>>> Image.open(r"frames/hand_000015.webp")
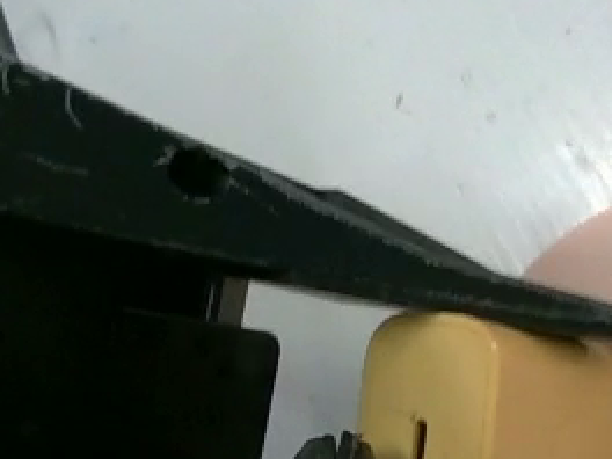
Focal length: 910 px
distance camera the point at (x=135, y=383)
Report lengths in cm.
16.6 cm
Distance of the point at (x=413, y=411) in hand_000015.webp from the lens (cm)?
14.4 cm
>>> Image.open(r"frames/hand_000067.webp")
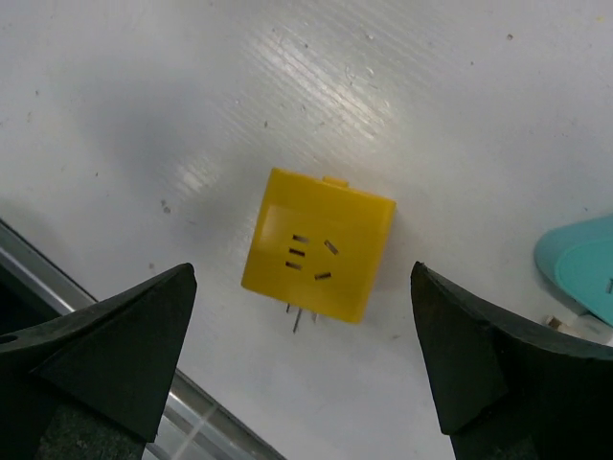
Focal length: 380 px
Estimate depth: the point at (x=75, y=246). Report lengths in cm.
25.5 cm
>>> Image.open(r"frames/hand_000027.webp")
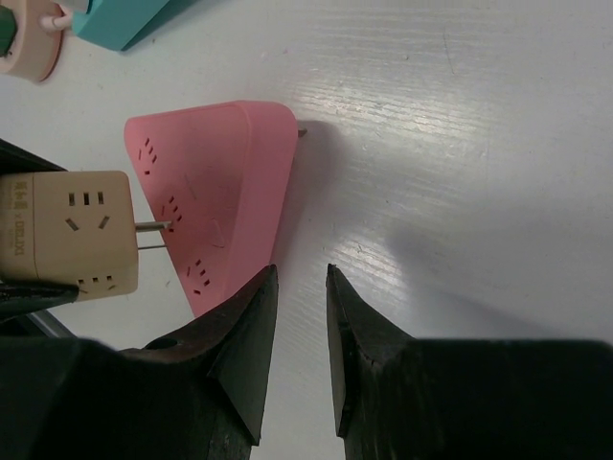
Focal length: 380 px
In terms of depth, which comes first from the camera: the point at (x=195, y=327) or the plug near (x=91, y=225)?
The point at (x=195, y=327)
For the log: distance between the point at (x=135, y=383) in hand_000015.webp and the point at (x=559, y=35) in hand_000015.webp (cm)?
13.2 cm
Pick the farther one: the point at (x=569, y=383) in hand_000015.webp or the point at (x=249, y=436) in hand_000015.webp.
The point at (x=249, y=436) in hand_000015.webp
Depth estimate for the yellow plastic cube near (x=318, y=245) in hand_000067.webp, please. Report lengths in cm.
16.8 cm
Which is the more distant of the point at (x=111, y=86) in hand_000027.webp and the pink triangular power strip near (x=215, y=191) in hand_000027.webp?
The point at (x=111, y=86) in hand_000027.webp
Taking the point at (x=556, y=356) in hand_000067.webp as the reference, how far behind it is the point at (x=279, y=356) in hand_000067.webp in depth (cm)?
17.5 cm
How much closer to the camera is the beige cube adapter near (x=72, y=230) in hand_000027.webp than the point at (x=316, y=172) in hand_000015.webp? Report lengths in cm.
10.7 cm
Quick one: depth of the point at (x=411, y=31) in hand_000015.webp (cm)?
26.3 cm
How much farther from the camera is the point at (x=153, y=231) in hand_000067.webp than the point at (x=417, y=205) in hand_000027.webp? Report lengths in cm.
6.5 cm
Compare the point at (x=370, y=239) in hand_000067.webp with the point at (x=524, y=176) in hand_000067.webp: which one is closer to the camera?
The point at (x=370, y=239) in hand_000067.webp
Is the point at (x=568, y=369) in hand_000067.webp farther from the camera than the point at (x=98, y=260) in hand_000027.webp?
No
